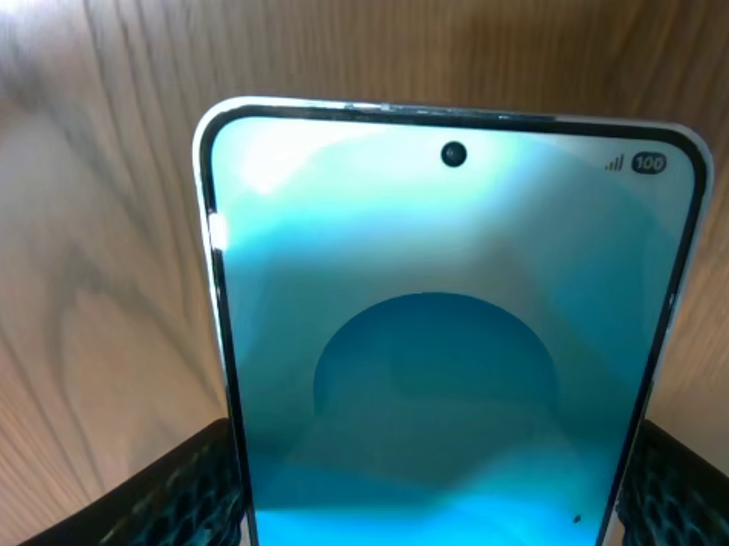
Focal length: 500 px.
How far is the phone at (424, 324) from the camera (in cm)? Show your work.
Real span ≈ 7.3 cm
Opposite edges: (217, 324), (668, 324)
Span in the image = 668 − 217 = 451 px
Depth = focal length × real span ÷ span in the image = 500 × 7.3 ÷ 451 = 8.1 cm
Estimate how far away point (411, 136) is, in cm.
6.9
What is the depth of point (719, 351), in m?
0.291
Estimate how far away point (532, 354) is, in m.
0.081
